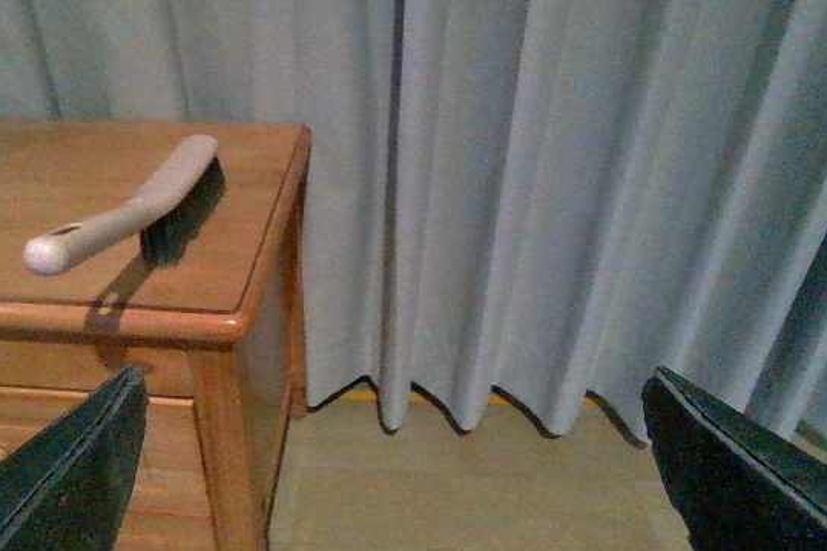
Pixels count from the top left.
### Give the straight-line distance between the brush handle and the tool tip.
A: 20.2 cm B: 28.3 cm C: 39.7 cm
B: 28.3 cm

